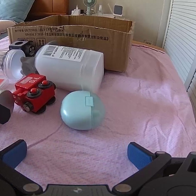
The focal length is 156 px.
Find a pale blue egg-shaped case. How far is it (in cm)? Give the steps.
Pixel: (83, 110)
Endpoints: (60, 109), (104, 111)
Apparent span = √((104 - 60)² + (111 - 109)²) = 44 px
Actual span ≈ 5.0 cm
Depth = focal length · actual span / apparent span = 156 · 5.0 / 44 = 17.7 cm
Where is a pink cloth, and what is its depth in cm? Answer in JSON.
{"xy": [135, 113], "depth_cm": 19.2}
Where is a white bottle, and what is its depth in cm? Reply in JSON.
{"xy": [70, 65], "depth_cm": 17.9}
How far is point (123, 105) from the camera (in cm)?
20.6
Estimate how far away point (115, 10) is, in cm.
95.2
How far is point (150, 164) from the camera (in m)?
0.073
